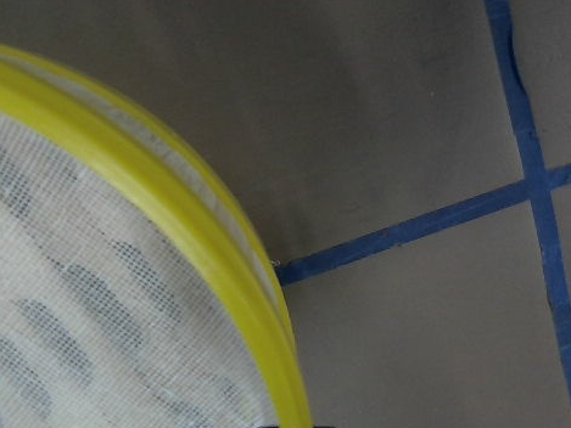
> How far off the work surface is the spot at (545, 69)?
Approximately 0.0 cm.
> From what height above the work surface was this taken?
Approximately 25.0 cm.
